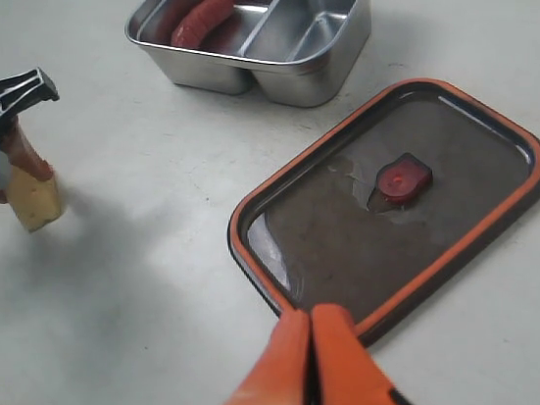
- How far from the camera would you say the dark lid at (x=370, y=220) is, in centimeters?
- 35.5 centimeters
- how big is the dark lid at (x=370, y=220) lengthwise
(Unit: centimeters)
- 21.6 centimeters
